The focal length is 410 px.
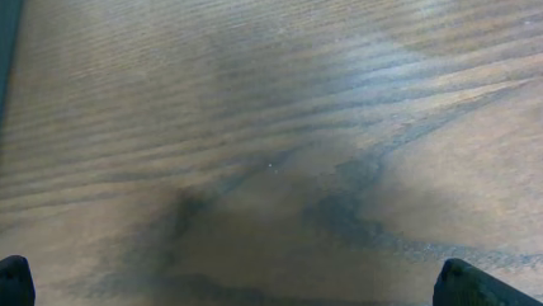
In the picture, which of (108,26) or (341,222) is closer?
(341,222)

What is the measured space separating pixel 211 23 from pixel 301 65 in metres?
0.059

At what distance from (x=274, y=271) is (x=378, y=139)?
0.243 feet

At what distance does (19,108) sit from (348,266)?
0.198 metres

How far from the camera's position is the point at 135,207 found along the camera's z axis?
0.196 m

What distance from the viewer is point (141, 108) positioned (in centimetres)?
21.4

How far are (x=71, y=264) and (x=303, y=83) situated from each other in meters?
0.142

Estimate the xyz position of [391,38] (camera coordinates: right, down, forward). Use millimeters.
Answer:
(58, -56, 206)

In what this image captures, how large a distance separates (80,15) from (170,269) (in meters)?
0.167

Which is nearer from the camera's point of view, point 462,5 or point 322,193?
point 322,193

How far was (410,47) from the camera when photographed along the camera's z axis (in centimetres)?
20.3

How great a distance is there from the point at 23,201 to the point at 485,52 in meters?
0.239

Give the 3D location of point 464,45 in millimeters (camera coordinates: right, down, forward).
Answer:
(90, -51, 199)

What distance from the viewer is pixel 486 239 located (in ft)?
0.560

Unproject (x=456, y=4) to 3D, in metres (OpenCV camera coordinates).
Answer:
(0.090, -0.073, 0.207)

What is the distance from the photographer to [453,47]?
0.655 feet

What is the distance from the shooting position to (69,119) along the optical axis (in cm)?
21.8

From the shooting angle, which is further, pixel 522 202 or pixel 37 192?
pixel 37 192

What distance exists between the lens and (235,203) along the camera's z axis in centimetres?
19.0

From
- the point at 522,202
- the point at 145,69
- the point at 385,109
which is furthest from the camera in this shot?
the point at 145,69

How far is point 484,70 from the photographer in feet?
0.636

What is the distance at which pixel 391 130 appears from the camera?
0.191m

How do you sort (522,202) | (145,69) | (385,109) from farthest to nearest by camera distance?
(145,69) > (385,109) > (522,202)
